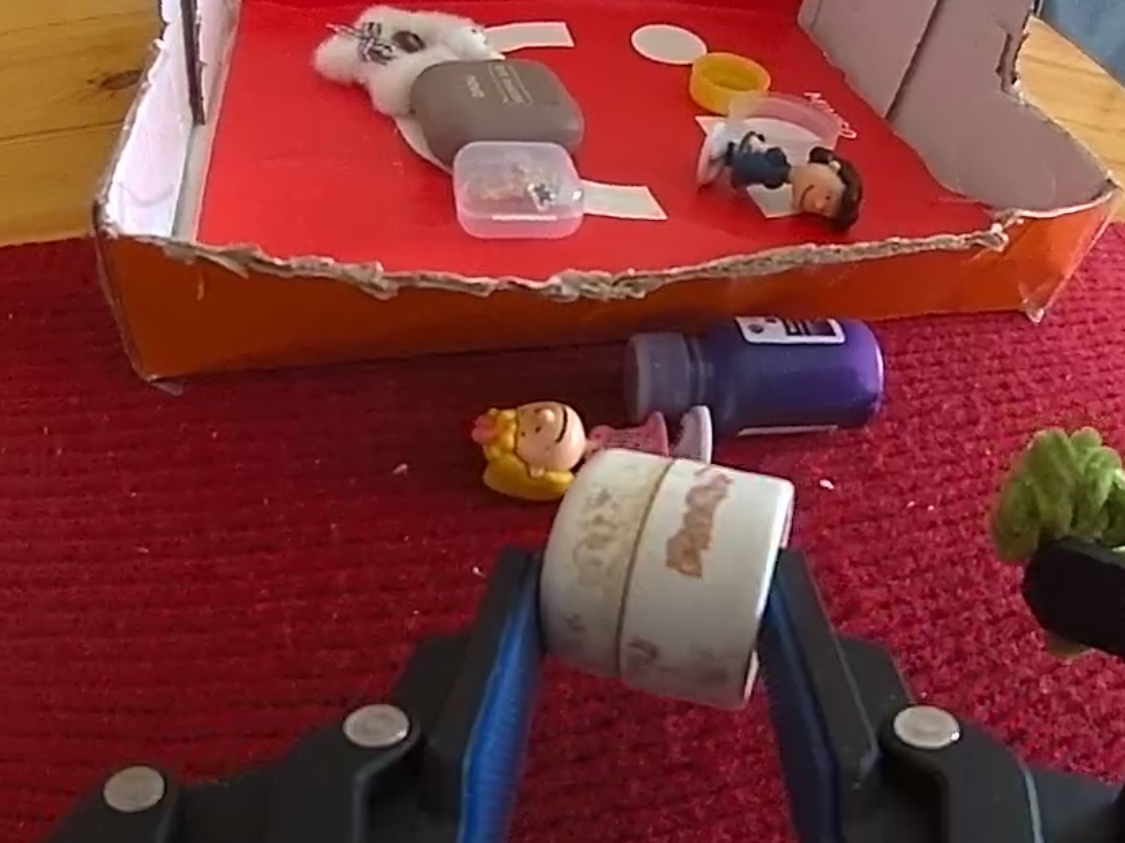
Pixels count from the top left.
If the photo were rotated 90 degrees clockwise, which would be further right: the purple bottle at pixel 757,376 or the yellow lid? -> The yellow lid.
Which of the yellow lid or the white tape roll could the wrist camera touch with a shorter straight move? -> The white tape roll.
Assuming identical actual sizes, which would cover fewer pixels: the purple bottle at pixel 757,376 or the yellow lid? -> The yellow lid.
